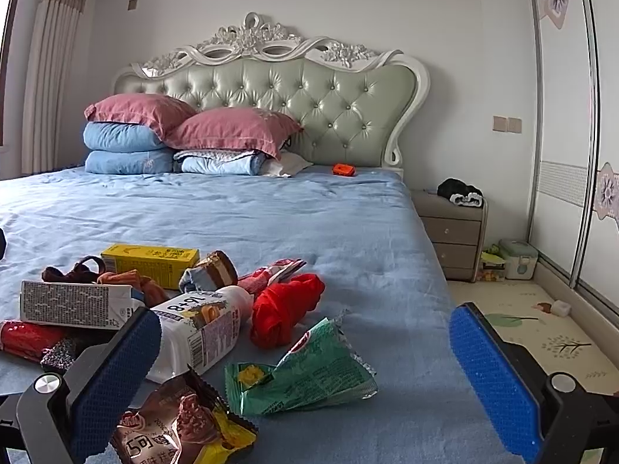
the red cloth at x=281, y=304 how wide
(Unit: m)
0.042 meters, roughly.
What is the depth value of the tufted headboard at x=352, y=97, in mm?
About 1971 millimeters from the camera.
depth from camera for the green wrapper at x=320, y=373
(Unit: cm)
22.0 centimeters or so.
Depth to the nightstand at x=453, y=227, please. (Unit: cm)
173.3 centimeters from the camera.
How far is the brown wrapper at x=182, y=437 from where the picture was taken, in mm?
Estimated at 151 millimeters.
